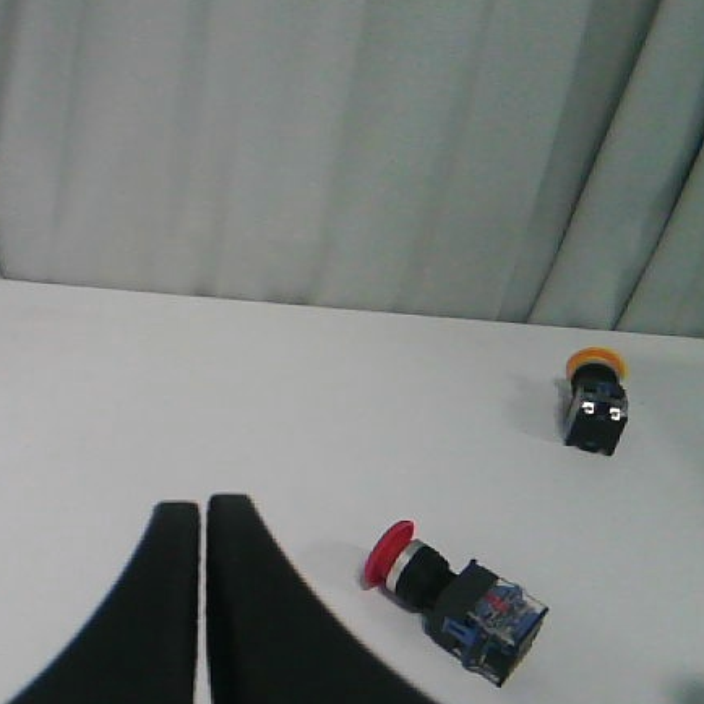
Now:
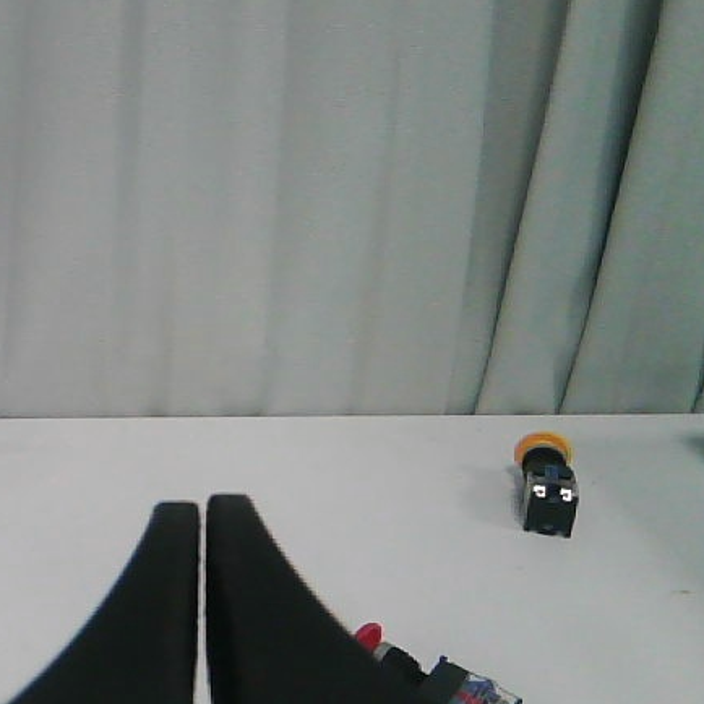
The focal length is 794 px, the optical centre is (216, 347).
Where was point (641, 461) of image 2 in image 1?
[694, 387]
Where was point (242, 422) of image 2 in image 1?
[288, 311]
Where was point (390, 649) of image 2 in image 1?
[420, 548]
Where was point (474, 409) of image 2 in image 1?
[528, 317]
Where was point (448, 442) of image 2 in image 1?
[497, 349]
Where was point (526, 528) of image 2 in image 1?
[567, 442]
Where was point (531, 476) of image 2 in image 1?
[581, 392]
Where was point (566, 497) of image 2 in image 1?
[615, 416]
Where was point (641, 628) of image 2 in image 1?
[675, 553]
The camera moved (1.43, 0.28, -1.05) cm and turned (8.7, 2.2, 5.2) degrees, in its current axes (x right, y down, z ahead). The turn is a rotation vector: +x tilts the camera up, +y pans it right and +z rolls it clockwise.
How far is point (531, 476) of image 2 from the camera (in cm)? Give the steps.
Same point in image 1: (581, 392)
Lens distortion: small
Corrected for the turn = (581, 392) rotated by (-8.7, -2.2, -5.2) degrees = (559, 481)
Shift in x = 559 - 531 = 28 px
Pixels from centre = 559 - 216 = 343 px
Depth = (focal length * move right - pixels from centre * move ahead) / shift = (794 * 1.43 - 343 * (-1.05)) / 28 = (1135.42 - (-360.15)) / 28 = 1495.57 / 28 = 53.4 cm
